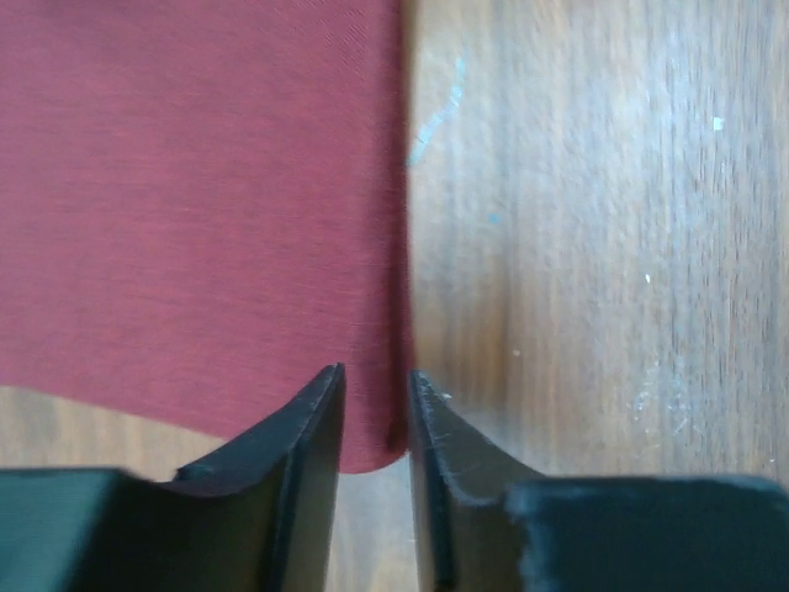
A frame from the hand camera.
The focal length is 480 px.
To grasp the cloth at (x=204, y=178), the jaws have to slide left.
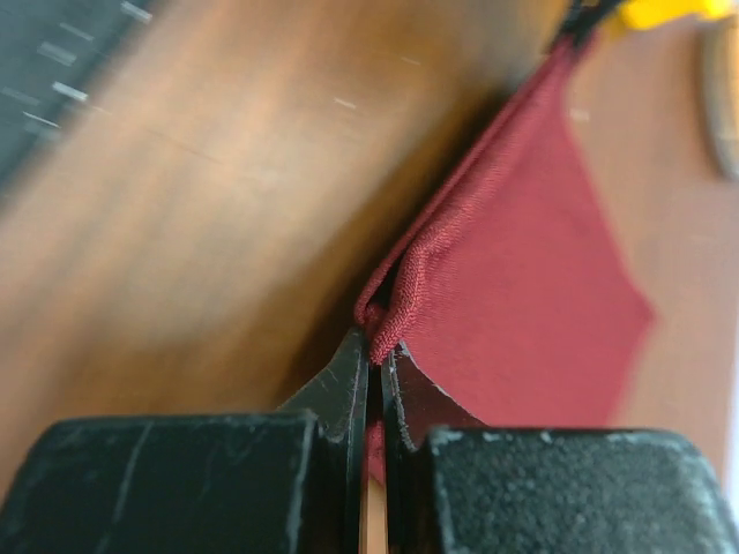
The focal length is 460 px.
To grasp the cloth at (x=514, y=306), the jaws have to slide right.
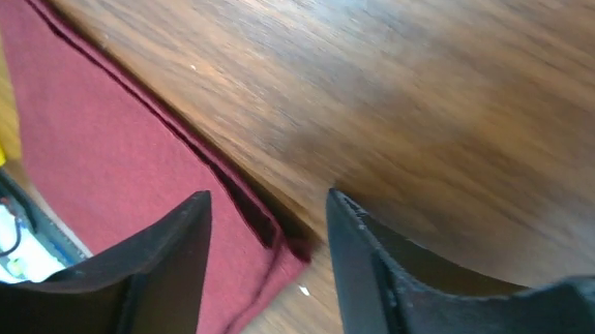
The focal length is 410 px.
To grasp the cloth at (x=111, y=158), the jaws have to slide left.
